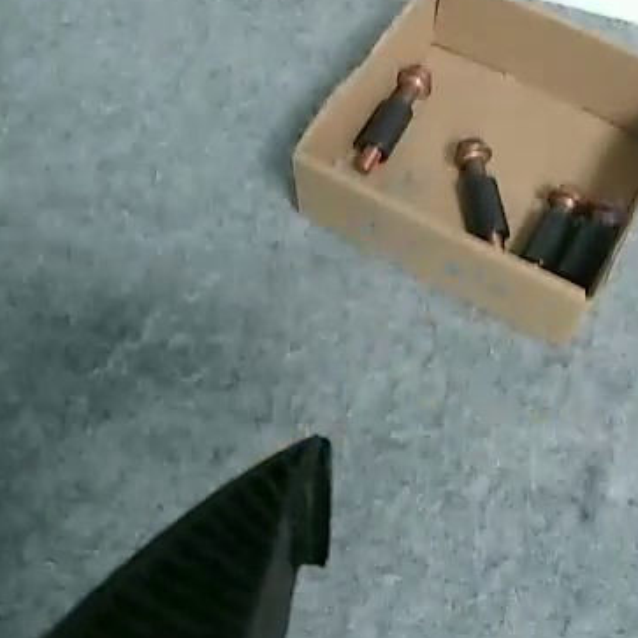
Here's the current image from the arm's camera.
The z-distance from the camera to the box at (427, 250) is 14.7 inches.
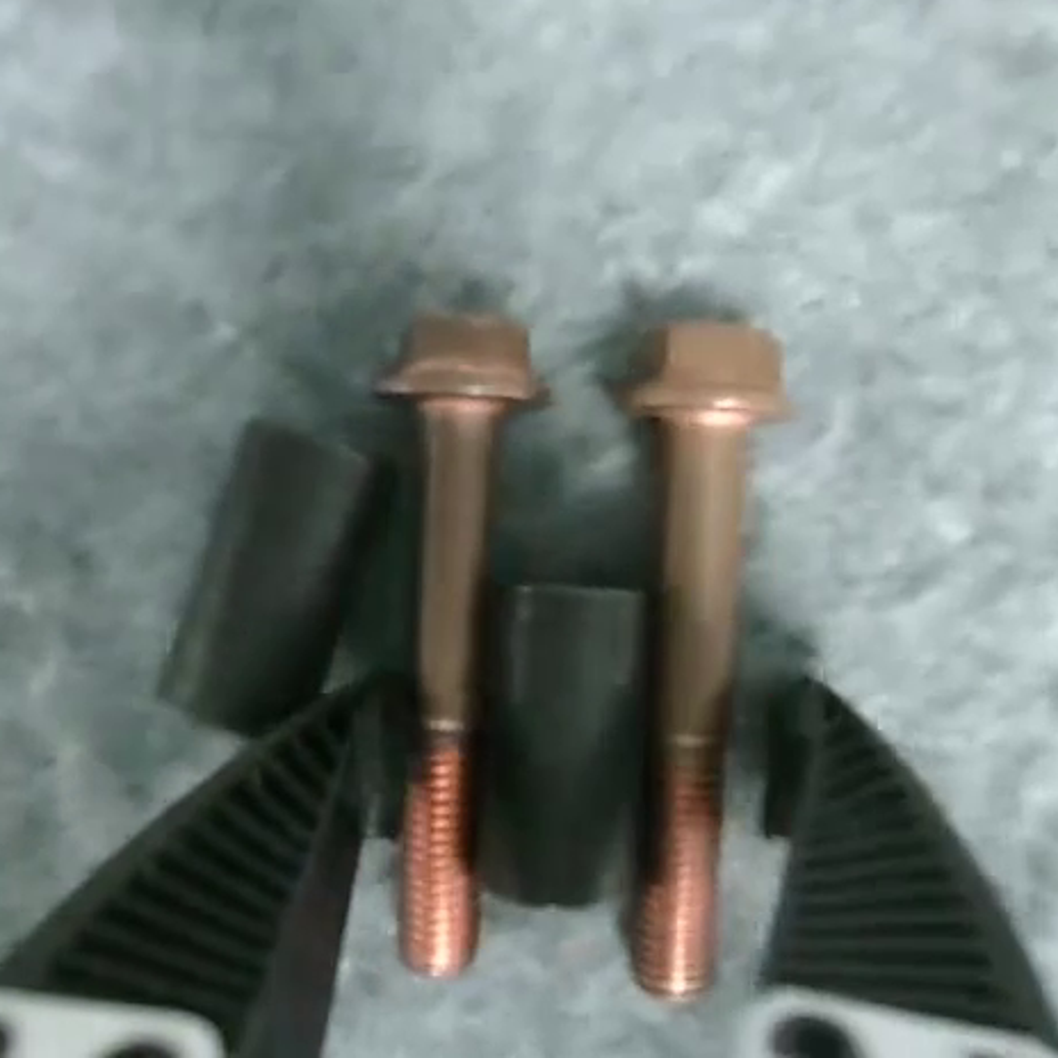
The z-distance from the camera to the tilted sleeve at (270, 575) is 4.4 inches.
